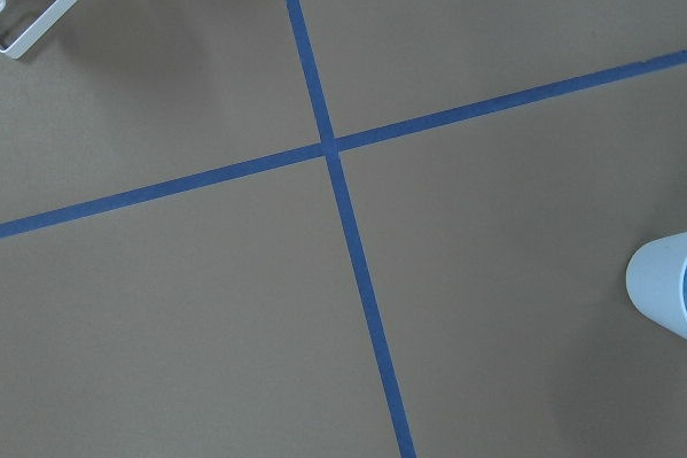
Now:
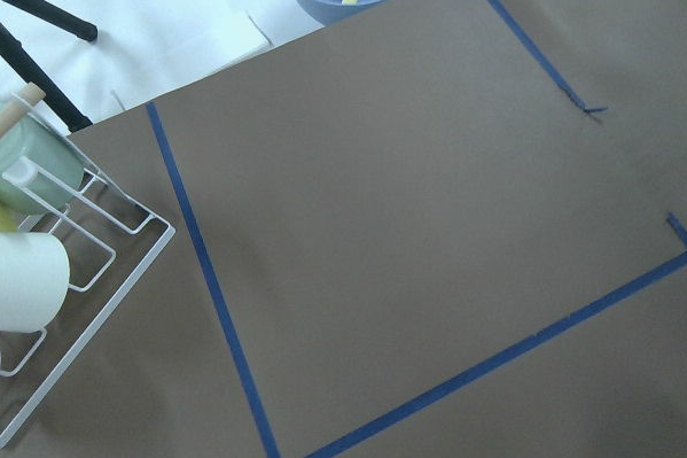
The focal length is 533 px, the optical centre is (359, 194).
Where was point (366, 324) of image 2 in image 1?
[453, 8]
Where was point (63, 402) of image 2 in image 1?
[87, 23]
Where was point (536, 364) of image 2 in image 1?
[635, 92]
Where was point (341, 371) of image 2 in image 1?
[413, 54]
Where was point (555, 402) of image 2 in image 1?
[644, 135]
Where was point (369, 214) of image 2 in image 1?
out of view
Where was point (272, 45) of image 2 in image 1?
out of view
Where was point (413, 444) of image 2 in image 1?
[478, 145]
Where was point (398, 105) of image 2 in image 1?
out of view
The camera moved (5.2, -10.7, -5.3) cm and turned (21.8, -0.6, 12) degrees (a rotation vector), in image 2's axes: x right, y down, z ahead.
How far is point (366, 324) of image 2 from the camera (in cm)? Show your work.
In image 1: (453, 8)
Lens distortion: small
With the camera's turn undone = (453, 8) rotated by (-21.8, 0.6, -12) degrees = (435, 201)
Parallax in y = 201 - 324 = -123 px
Pixels from centre = 201 - 194 = 7 px
Depth = (focal length * move down - pixels from centre * move ahead) / parallax = (533 * (-10.7) - 7 * (-5.3)) / (-123) = (-5703.1 - (-37.1)) / (-123) = -5666 / (-123) = 46.1 cm
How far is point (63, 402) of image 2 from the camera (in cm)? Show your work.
In image 1: (87, 23)
Lens distortion: small
With the camera's turn undone = (87, 23) rotated by (-21.8, 0.6, -12) degrees = (93, 287)
Parallax in y = 287 - 402 = -115 px
Pixels from centre = 287 - 194 = 93 px
Depth = (focal length * move down - pixels from centre * move ahead) / parallax = (533 * (-10.7) - 93 * (-5.3)) / (-115) = (-5703.1 - (-492.9)) / (-115) = -5210.2 / (-115) = 45.3 cm
